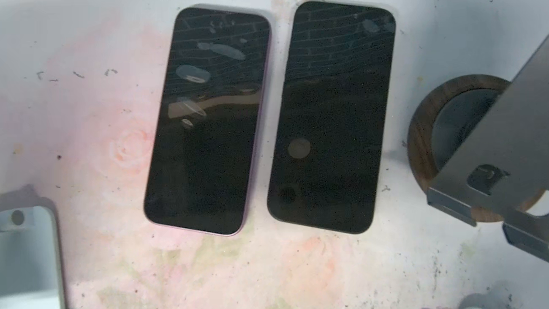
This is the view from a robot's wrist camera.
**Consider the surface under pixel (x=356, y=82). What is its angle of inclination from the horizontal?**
3°

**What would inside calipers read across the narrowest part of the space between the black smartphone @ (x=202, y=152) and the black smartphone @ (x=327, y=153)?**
0.014 metres

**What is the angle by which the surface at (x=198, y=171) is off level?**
1°

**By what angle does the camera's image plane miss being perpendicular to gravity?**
9°

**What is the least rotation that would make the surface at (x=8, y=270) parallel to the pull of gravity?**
85°

